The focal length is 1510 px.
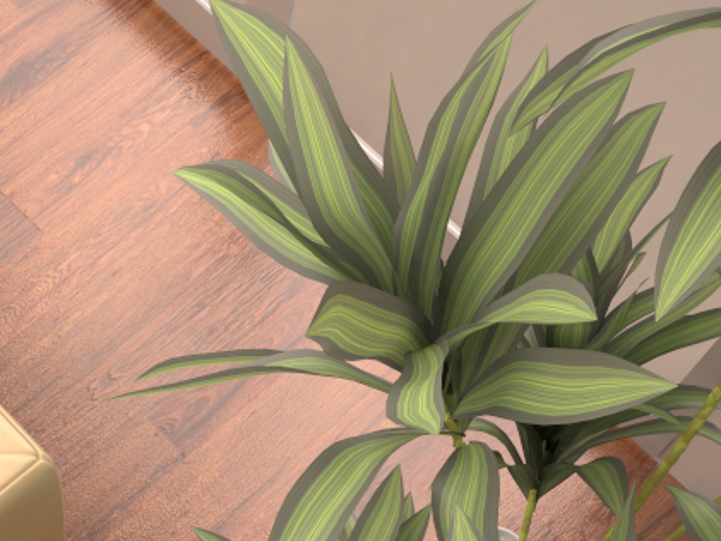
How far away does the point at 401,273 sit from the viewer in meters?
1.34

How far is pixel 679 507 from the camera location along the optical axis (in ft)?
4.89

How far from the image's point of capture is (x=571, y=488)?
272cm

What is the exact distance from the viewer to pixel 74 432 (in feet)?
8.55

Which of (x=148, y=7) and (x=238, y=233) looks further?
(x=148, y=7)

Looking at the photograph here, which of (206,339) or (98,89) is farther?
(98,89)

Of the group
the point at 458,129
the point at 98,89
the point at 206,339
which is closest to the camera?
the point at 458,129

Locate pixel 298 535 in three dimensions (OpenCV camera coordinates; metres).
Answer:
(-0.05, 0.23, 1.29)

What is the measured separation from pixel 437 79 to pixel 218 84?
23.6 inches

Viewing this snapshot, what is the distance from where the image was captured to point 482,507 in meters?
1.37

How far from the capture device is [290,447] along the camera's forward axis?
8.73 ft

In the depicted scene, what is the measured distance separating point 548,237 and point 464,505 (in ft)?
0.86

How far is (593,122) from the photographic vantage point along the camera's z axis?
128cm

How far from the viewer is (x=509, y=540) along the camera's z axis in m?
2.34

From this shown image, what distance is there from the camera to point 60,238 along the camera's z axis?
9.15ft

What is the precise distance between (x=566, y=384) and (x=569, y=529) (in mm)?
1475

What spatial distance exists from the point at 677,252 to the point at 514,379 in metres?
0.25

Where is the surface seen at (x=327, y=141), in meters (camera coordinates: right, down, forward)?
(-0.03, -0.10, 1.22)

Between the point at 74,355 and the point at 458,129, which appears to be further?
the point at 74,355

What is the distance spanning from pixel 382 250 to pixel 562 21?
1064 mm

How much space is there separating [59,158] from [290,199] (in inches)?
62.7

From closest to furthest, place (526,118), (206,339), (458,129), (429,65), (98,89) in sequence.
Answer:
(458,129)
(526,118)
(429,65)
(206,339)
(98,89)

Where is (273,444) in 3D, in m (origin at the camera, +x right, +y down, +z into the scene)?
(-0.15, 0.30, 2.66)
